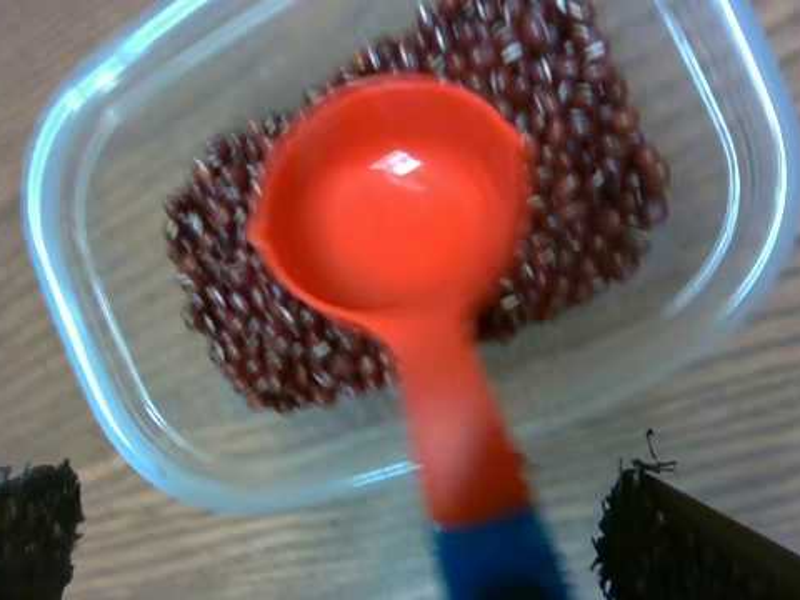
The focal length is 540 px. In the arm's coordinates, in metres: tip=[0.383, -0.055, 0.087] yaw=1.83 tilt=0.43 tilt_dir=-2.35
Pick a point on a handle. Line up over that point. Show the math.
Handle: pixel (477, 490)
Going straight down, the gripper lands at: (413, 383)
Offset right in the picture ≈ 0.022 m
Offset up in the picture ≈ -0.003 m
Picture right, in the arm's axes = (cos(yaw), sin(yaw)) = (cos(1.83), sin(1.83)) = (-0.256, 0.967)
Picture up, in the arm's axes = (-sin(yaw), cos(yaw)) = (-0.967, -0.256)
Move = offset right * picture right + offset up * picture up = 0.022 * (-0.256, 0.967) + (-0.003) * (-0.967, -0.256) = (-0.003, 0.022) m
Goal = tip + move = (0.383, -0.055) + (-0.003, 0.022) = (0.380, -0.033) m
Length of the move = sqrt((-0.003)^2 + 0.022^2) = 0.022 m
Lined up to begin with (within 0.02 m)? 0.022 >= 0.02, so no
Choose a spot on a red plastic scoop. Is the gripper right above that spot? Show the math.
Red plastic scoop: pixel (389, 225)
Going straight down, the gripper lands at: (413, 383)
Offset right in the picture ≈ -0.003 m
Offset up in the picture ≈ 0.051 m
Picture right, in the arm's axes = (cos(yaw), sin(yaw)) = (cos(1.83), sin(1.83)) = (-0.256, 0.967)
Picture up, in the arm's axes = (-sin(yaw), cos(yaw)) = (-0.967, -0.256)
Move = offset right * picture right + offset up * picture up = -0.003 * (-0.256, 0.967) + 0.051 * (-0.967, -0.256) = (-0.049, -0.016) m
Goal = tip + move = (0.383, -0.055) + (-0.049, -0.016) = (0.334, -0.071) m
Length of the move = sqrt((-0.049)^2 + (-0.016)^2) = 0.052 m
Lined up (within 0.02 m)? 0.052 >= 0.02, so no
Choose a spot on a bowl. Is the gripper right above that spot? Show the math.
Bowl: pixel (214, 64)
Going straight down, the gripper lands at: (413, 383)
Offset right in the picture ≈ -0.074 m
Offset up in the picture ≈ 0.114 m
Picture right, in the arm's axes = (cos(yaw), sin(yaw)) = (cos(1.83), sin(1.83)) = (-0.256, 0.967)
Picture up, in the arm's axes = (-sin(yaw), cos(yaw)) = (-0.967, -0.256)
Move = offset right * picture right + offset up * picture up = -0.074 * (-0.256, 0.967) + 0.114 * (-0.967, -0.256) = (-0.091, -0.101) m
Goal = tip + move = (0.383, -0.055) + (-0.091, -0.101) = (0.292, -0.156) m
Length of the move = sqrt((-0.091)^2 + (-0.101)^2) = 0.136 m
Lined up (within 0.02 m)? 0.136 >= 0.02, so no
